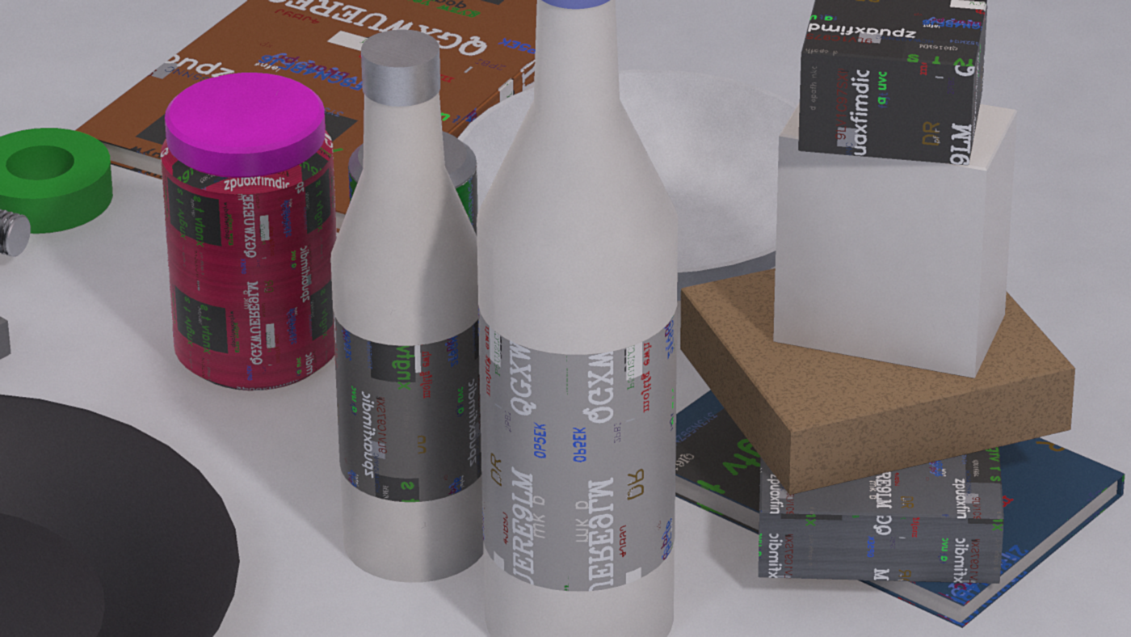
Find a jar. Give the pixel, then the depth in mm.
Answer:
(250,230), 1721 mm

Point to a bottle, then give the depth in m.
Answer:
(407, 333), 1.588 m

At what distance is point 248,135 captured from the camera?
171.3 centimetres

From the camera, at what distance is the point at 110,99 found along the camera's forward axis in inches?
78.33

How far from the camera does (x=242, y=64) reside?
1.993 meters

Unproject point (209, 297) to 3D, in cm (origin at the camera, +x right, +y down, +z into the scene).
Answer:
(-15.3, -0.9, 174.4)

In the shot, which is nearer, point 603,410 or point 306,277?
point 603,410

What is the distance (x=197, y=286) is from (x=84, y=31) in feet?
1.119

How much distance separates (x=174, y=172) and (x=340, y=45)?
29.8cm

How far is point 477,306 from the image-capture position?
1604 mm

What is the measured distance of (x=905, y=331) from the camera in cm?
163.7

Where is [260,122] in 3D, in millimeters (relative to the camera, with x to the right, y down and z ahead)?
(-129, -83, 1722)

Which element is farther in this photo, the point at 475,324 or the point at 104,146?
the point at 104,146

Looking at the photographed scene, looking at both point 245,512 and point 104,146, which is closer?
point 245,512

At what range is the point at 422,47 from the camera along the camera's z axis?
1554 mm

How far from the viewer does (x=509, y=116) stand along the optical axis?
1896 millimetres

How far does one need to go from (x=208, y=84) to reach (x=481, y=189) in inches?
6.57

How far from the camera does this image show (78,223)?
6.195 ft

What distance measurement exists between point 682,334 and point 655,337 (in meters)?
0.175
